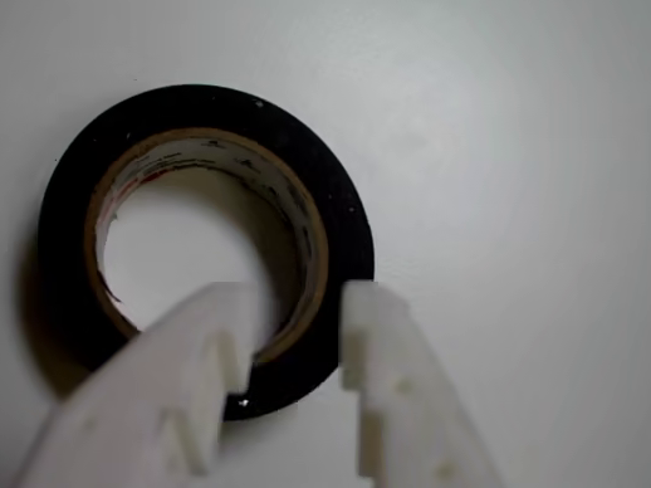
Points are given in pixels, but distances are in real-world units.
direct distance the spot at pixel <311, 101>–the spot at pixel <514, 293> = 168 mm.
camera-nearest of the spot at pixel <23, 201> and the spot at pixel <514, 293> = The spot at pixel <23, 201>.
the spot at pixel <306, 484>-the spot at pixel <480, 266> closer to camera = The spot at pixel <306, 484>.
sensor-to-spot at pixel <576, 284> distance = 216 mm.
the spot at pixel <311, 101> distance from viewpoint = 176 mm.
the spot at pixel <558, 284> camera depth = 213 mm.
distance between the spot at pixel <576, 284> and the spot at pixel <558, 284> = 13 mm.
